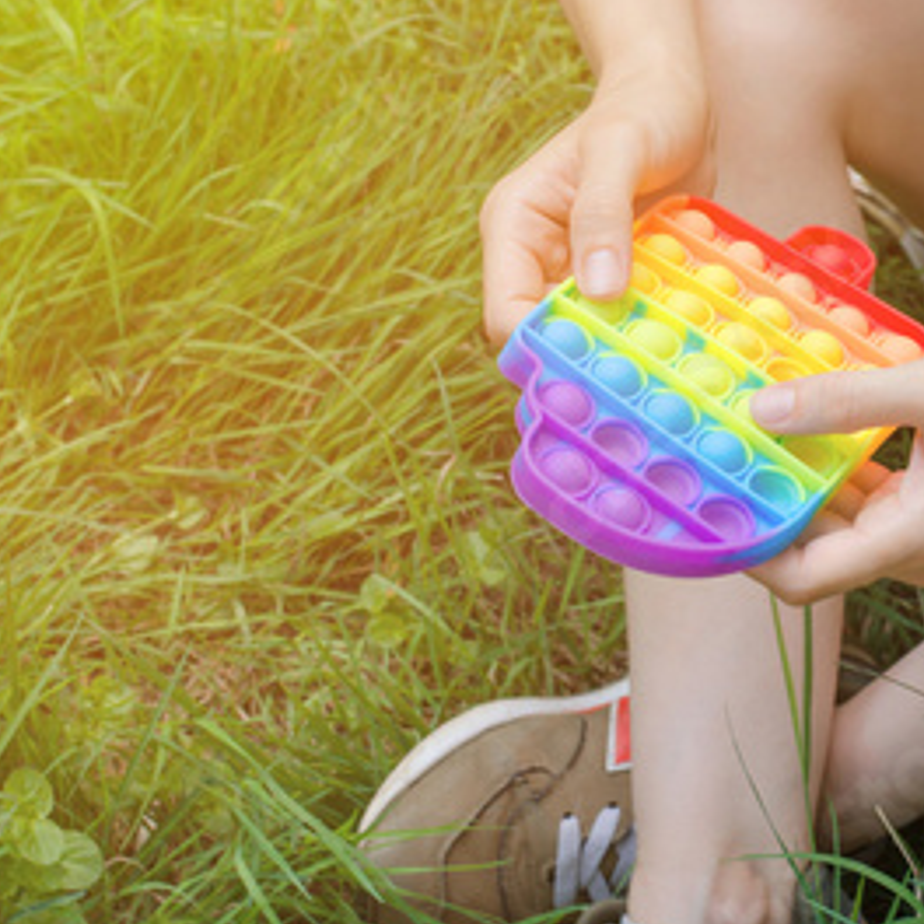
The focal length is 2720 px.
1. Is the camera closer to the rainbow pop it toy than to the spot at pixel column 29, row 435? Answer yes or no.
yes
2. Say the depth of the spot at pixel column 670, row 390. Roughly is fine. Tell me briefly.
Depth: 0.92 m.
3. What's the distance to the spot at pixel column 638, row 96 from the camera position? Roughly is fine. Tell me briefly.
Looks like 1.00 m.
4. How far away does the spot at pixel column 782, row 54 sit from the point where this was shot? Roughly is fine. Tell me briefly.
It's 1.07 m away.
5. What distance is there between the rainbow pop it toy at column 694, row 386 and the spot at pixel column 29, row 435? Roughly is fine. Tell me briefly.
Somewhere around 0.46 m.
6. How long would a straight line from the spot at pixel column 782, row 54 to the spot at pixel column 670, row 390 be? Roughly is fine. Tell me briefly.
Just about 0.20 m.
